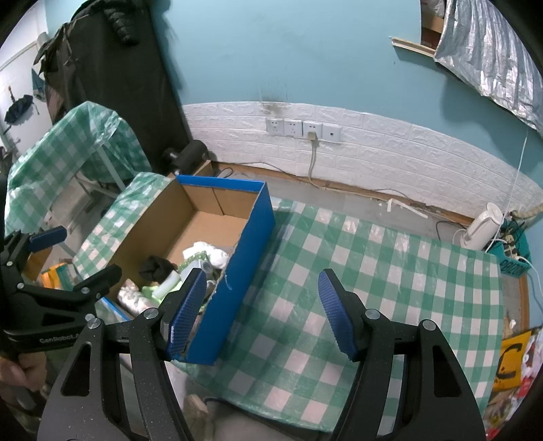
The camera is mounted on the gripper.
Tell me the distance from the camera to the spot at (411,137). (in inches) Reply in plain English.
Roughly 24.9 inches.
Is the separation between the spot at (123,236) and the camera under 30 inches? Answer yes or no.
yes
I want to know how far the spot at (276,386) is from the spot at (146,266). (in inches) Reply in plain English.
About 12.4 inches apart.
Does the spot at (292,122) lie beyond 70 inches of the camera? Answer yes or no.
no
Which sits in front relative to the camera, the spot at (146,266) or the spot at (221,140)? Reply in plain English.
Pretty sure it's the spot at (146,266).
